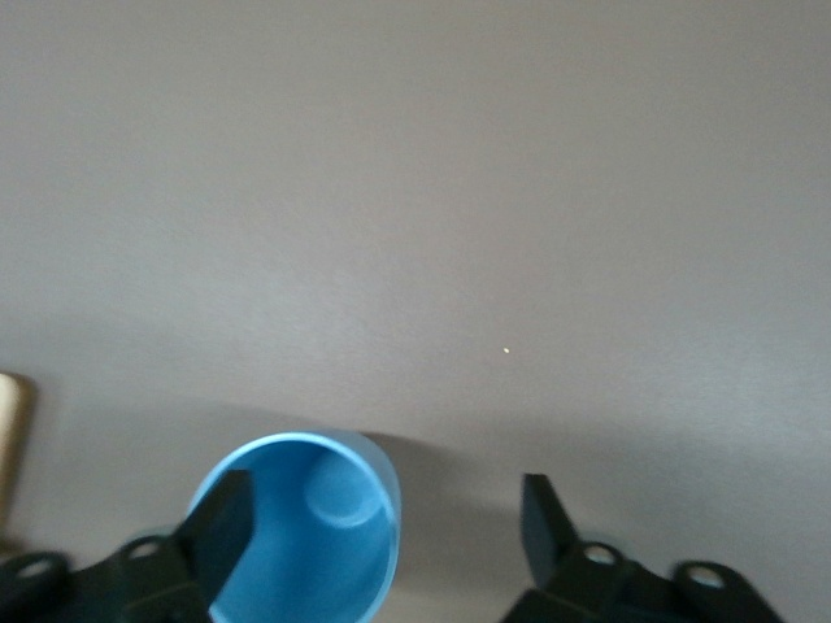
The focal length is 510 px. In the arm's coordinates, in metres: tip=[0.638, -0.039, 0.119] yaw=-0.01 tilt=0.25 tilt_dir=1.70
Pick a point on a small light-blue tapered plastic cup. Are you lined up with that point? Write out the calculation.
Small light-blue tapered plastic cup: at (318, 561)
Where the gripper would land: (392, 498)
Gap right in the picture ~ -0.046 m
Gap up in the picture ~ -0.044 m
Picture right, in the arm's axes = (cos(yaw), sin(yaw)) = (cos(-0.01), sin(-0.01)) = (1.000, -0.010)
Picture up, in the arm's axes = (-sin(yaw), cos(yaw)) = (0.010, 1.000)
Move = gap right * picture right + gap up * picture up = -0.046 * (1.000, -0.010) + (-0.044) * (0.010, 1.000) = (-0.046, -0.044) m
New position = tip + move = (0.638, -0.039) + (-0.046, -0.044) = (0.592, -0.083) m
Length of the move = sqrt((-0.046)**2 + (-0.044)**2) = 0.064 m
Lined up (within 0.02 m)? 0.064 >= 0.02, so no
